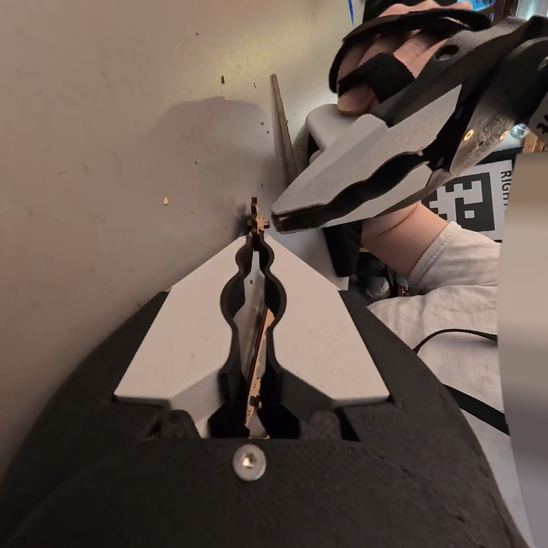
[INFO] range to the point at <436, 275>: 42.8 cm
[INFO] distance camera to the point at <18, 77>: 6.5 cm
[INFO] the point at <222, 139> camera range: 14.2 cm
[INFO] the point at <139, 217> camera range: 9.6 cm
